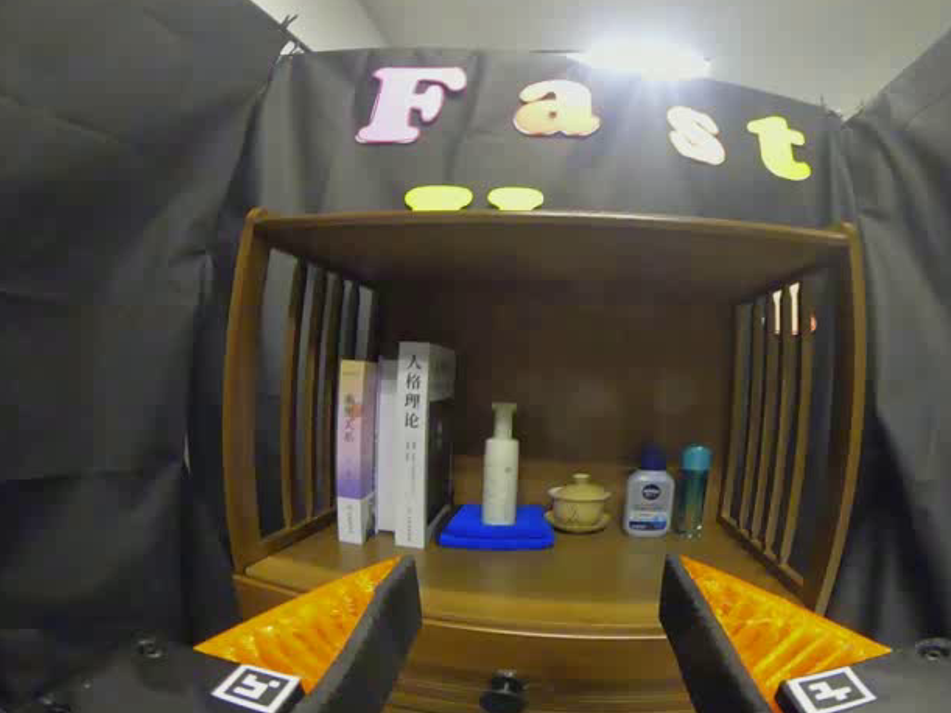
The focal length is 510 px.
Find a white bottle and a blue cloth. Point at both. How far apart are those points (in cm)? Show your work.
White bottle: pixel (503, 449), depth ≈ 62.7 cm
Blue cloth: pixel (469, 534), depth ≈ 56.1 cm
Gap across the image ≈ 11.3 cm
Depth gap = 62.7 - 56.1 = 6.6 cm
Distance = √(gap across the image² + depth gap²) = √(11.3² + 6.6²) = 13.1 cm
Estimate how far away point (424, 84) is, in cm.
122.2
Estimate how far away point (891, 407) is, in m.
0.965
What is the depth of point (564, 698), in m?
0.355
